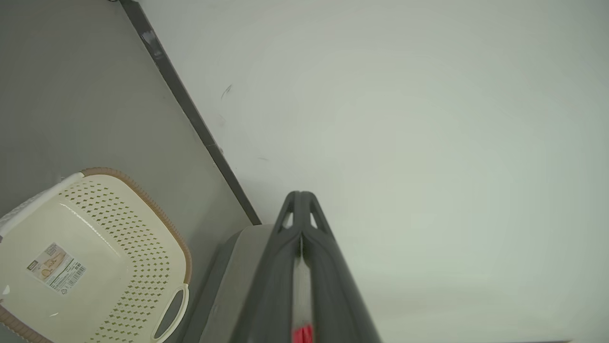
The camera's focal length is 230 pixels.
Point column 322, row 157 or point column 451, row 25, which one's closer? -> point column 451, row 25
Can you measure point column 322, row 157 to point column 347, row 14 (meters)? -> 0.307 m
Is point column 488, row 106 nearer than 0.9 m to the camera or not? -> yes
